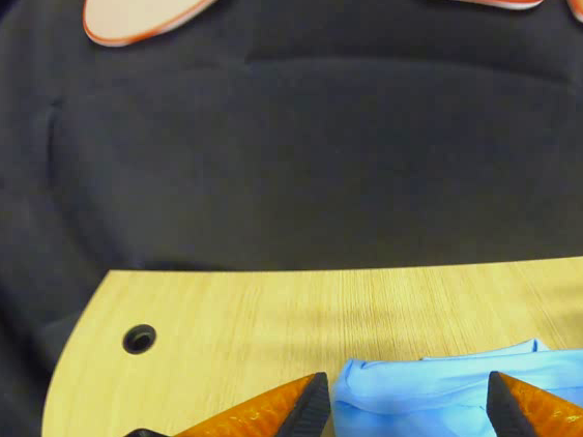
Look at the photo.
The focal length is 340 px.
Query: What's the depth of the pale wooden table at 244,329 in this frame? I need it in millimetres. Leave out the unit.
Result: 395
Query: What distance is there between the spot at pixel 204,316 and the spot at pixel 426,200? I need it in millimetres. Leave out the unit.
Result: 332
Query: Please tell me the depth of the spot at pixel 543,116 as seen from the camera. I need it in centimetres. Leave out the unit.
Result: 24.0
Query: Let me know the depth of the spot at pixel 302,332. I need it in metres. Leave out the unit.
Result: 0.378
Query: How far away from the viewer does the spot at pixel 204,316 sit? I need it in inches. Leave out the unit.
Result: 16.8
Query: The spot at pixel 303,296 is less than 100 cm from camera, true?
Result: yes
